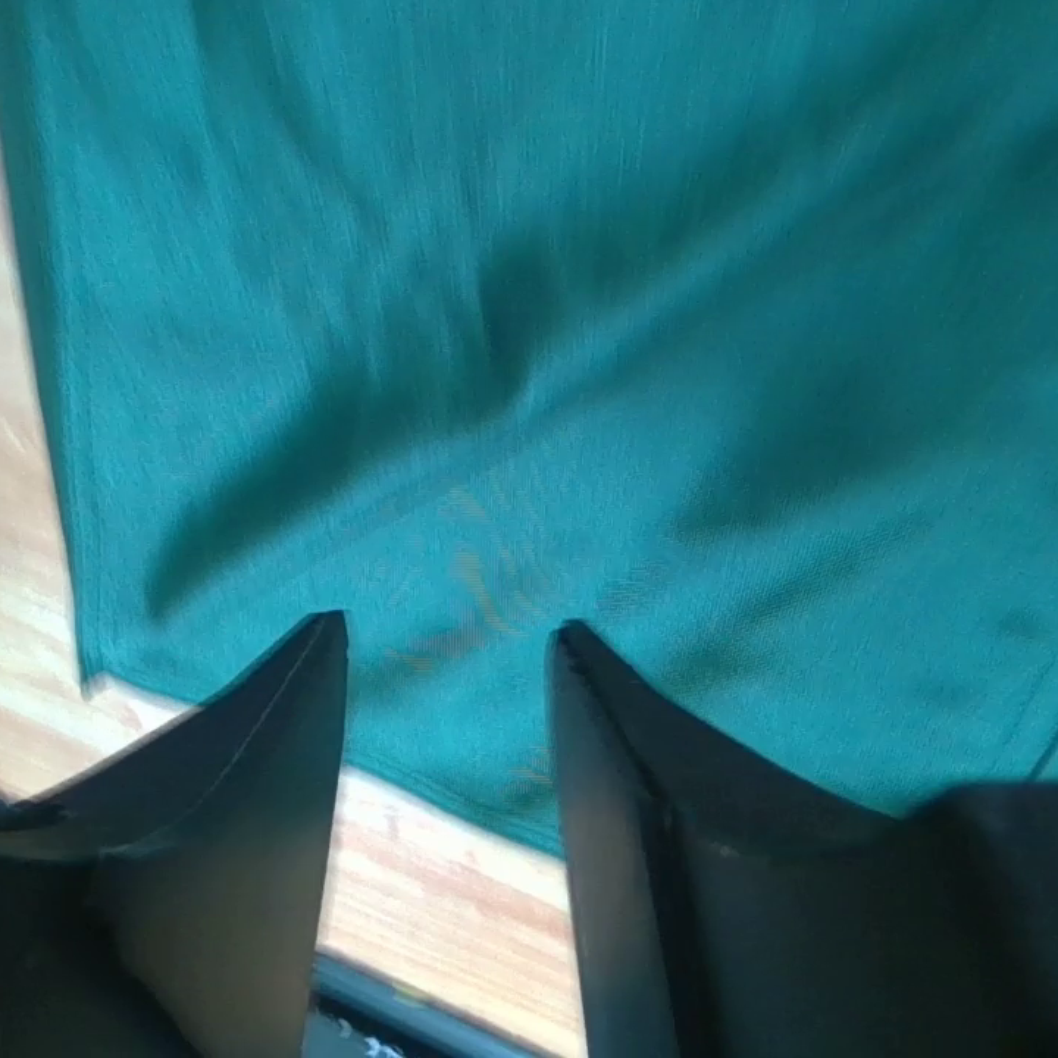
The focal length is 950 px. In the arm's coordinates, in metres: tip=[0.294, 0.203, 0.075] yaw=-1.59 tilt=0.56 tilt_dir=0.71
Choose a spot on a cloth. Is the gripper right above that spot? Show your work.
Cloth: at (804, 335)
Going straight down, the gripper lands at: (560, 486)
Gap right in the image ≈ 0.043 m
Gap up in the image ≈ 0.037 m
Image right, in the arm's axes = (cos(yaw), sin(yaw)) = (cos(-1.59), sin(-1.59)) = (-0.019, -1.000)
Image up, in the arm's axes = (-sin(yaw), cos(yaw)) = (1.000, -0.019)
Move = gap right × image right + gap up × image up = 0.043 × (-0.019, -1.000) + 0.037 × (1.000, -0.019) = (0.036, -0.044) m
New position = tip + move = (0.294, 0.203) + (0.036, -0.044) = (0.330, 0.159) m
Length of the move = √(0.036² + (-0.044)²) = 0.057 m
Lined up (within 0.02 m)? 0.057 ≥ 0.02, so no
